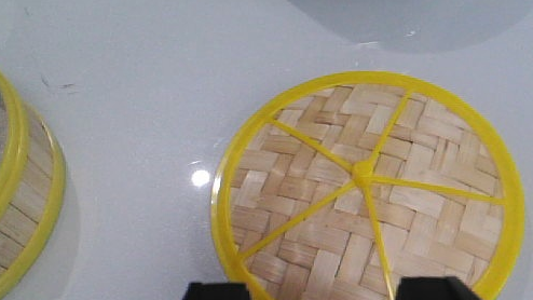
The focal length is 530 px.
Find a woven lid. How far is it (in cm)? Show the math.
Position in the image: (366, 181)
Edges: (236, 279), (496, 135)
Size in the image = √((496 - 236)² + (279 - 135)²) = 297 px
Real size ≈ 21.5 cm
Depth = focal length · real size / size in the image = 530 · 21.5 / 297 = 38.4 cm
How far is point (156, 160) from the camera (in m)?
0.43
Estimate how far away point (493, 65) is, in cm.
45.3
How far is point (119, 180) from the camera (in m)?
0.42
